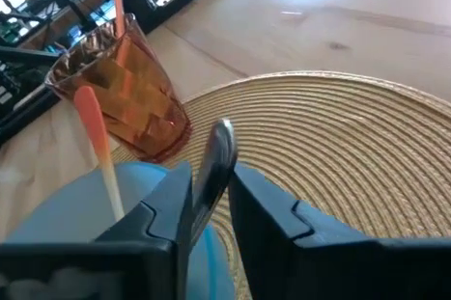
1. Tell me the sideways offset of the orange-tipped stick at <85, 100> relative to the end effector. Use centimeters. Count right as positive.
-7.1
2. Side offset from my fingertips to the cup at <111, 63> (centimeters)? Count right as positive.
-6.2
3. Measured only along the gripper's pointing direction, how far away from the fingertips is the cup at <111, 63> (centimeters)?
12.8
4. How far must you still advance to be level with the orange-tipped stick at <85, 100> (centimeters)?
8.9
